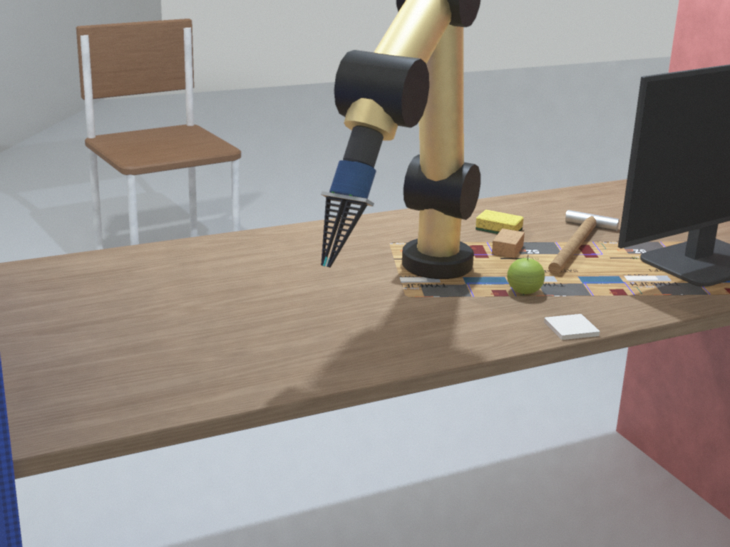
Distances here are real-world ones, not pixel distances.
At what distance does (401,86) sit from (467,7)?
10.75 inches

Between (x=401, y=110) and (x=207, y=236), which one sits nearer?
(x=401, y=110)

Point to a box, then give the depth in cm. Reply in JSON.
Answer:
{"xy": [507, 243], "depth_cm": 207.7}

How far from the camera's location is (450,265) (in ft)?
6.440

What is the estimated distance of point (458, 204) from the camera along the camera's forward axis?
191.4 cm

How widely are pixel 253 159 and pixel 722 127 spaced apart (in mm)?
3401

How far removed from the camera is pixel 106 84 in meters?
3.730

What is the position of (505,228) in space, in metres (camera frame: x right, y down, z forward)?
(0.291, -0.094, 2.190)

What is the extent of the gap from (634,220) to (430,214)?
370 millimetres

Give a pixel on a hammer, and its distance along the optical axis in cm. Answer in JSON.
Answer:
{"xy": [580, 236], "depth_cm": 214.3}

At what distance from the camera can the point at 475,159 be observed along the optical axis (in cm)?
525.9

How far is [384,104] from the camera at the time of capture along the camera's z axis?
1578 millimetres

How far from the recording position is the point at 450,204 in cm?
192.1

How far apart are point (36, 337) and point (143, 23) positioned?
7.429 ft

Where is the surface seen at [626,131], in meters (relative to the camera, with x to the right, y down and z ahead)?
(1.442, -0.785, 5.838)

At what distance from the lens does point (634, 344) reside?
1.809 meters

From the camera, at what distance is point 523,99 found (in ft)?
21.148

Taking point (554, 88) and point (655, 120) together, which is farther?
point (554, 88)

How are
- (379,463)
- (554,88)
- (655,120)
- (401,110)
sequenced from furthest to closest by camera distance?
1. (554,88)
2. (379,463)
3. (655,120)
4. (401,110)
